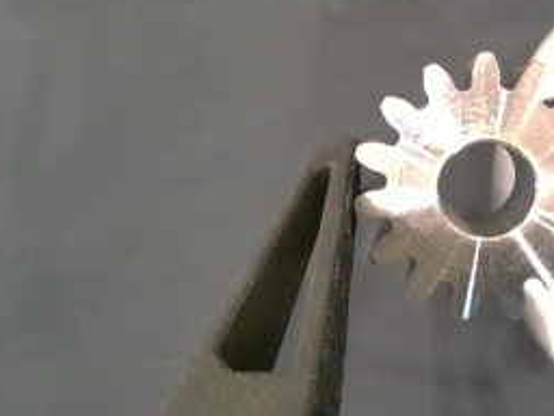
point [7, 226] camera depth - 20.8 centimetres
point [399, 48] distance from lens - 18.2 centimetres
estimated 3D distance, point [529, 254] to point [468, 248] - 0.9 centimetres
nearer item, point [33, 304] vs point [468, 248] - point [468, 248]
